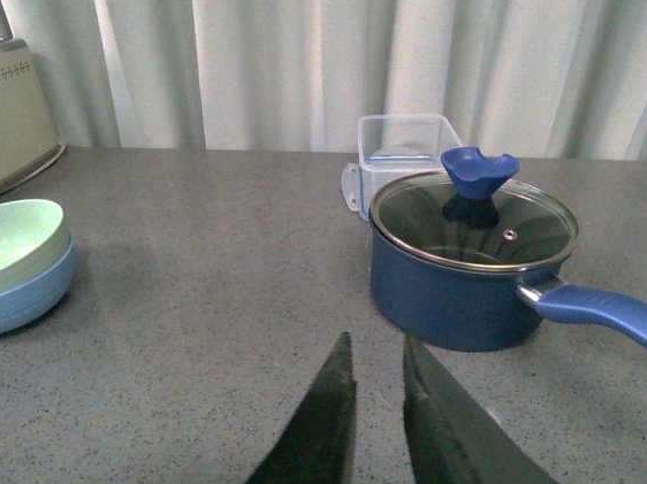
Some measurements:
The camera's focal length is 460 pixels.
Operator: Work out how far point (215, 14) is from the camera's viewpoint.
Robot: I'd estimate 67.2 cm.
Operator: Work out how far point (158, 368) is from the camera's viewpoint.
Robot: I'd estimate 35.9 cm.
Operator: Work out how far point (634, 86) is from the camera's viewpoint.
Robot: I'd estimate 69.3 cm.
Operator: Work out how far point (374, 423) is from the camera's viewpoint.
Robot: I'd estimate 31.4 cm.
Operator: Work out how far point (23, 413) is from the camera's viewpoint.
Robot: I'd estimate 32.4 cm.
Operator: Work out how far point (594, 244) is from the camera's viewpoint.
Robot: I'd estimate 51.7 cm.
